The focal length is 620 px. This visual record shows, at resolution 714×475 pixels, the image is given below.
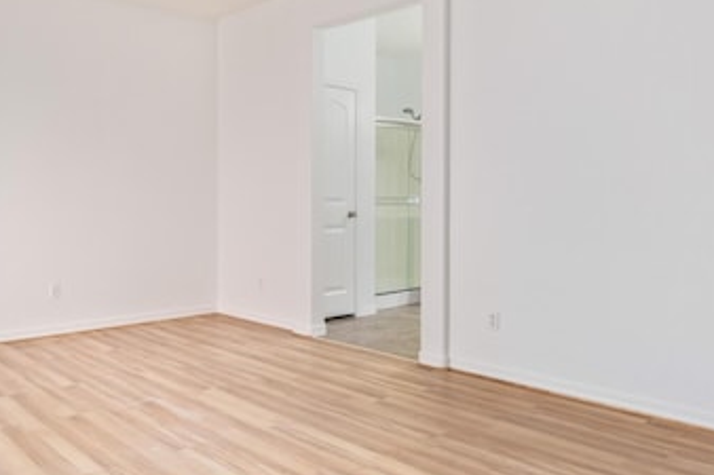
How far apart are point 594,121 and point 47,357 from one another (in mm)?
3832

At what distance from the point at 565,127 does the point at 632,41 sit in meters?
0.55

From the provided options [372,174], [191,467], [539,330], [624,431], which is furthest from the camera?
[372,174]

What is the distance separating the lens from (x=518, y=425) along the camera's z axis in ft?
10.8

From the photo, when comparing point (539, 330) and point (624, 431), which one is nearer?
point (624, 431)

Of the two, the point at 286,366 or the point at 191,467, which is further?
the point at 286,366

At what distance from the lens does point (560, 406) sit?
11.9ft

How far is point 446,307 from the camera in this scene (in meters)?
4.27

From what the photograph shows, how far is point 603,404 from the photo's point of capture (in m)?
3.65

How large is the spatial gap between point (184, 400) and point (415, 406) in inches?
50.1

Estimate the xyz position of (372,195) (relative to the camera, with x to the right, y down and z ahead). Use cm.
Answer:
(12, -43, 626)

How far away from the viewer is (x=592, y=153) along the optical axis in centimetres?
366

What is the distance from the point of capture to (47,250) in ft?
15.7

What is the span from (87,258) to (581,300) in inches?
150

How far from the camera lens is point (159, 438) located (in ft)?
9.41

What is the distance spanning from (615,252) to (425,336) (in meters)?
1.33

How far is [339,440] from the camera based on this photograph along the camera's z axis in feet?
9.76

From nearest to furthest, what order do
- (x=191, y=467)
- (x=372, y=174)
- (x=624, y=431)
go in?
(x=191, y=467)
(x=624, y=431)
(x=372, y=174)

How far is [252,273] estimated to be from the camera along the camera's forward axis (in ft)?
18.8

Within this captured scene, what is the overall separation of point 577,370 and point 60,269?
3897 millimetres

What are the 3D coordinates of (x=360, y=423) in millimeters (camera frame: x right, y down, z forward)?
(-7, 931, 3209)

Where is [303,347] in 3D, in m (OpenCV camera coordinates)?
(-0.44, 0.84, 4.78)
